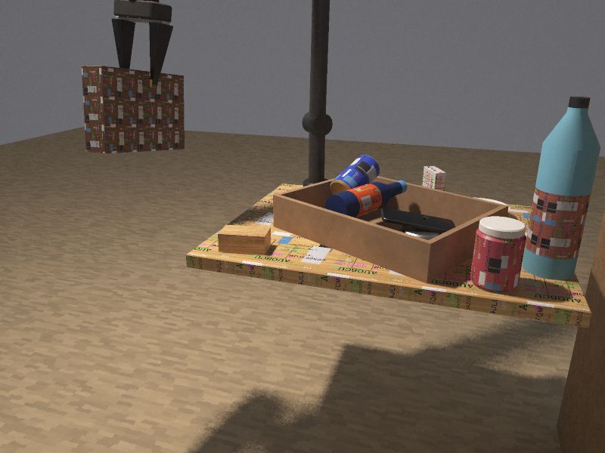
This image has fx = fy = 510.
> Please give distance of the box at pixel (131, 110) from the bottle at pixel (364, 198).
511 mm
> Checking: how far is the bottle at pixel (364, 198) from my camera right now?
1058 mm
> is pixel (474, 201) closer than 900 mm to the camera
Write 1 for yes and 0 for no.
0
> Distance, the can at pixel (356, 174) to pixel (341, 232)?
215 mm
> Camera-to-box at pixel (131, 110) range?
1039 mm
